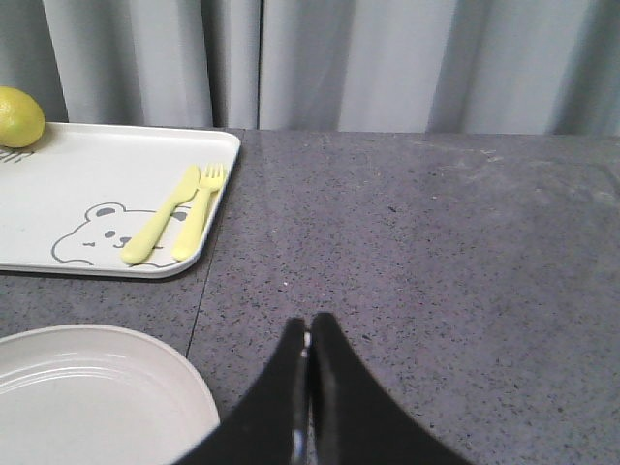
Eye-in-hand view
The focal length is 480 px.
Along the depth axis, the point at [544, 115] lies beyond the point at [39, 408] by 361 millimeters.
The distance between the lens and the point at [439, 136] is 638 millimeters.
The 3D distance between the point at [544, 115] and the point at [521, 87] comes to 52 millimeters.
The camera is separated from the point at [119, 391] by 294 millimeters.
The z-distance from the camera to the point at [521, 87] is 636 millimeters.
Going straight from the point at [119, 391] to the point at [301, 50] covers 450 millimeters.
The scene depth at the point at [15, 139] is 531 millimeters.
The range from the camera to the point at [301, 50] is 596 millimeters.
